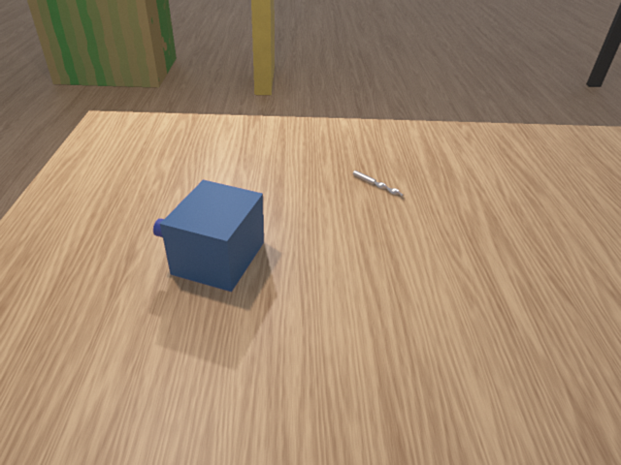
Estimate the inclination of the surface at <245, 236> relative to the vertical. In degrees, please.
0

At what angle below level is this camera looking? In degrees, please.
39

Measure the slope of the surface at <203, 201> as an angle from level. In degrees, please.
0

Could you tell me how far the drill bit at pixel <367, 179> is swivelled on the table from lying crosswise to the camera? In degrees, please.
41

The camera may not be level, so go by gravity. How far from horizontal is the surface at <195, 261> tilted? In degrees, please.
90

